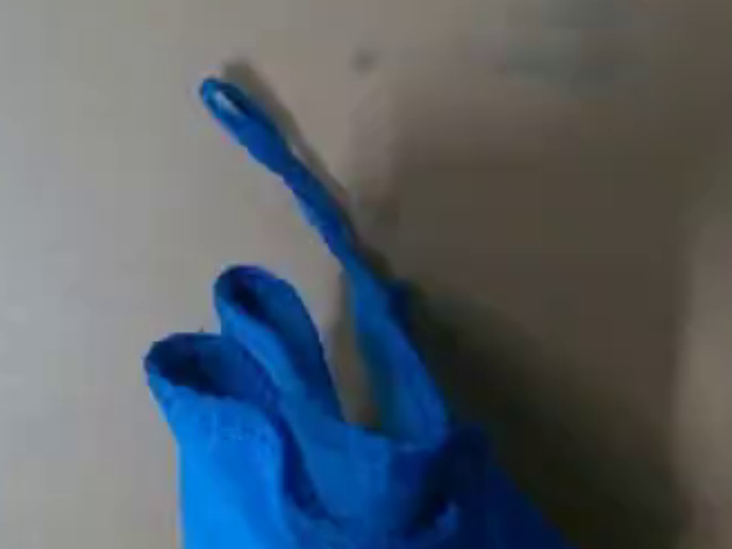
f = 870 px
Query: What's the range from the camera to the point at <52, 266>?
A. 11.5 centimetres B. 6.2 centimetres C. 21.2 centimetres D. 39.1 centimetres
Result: C.
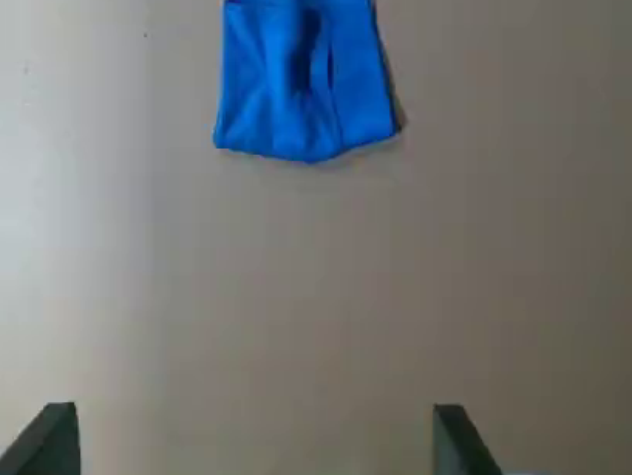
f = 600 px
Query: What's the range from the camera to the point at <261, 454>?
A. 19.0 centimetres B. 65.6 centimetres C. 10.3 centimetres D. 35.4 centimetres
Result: B.
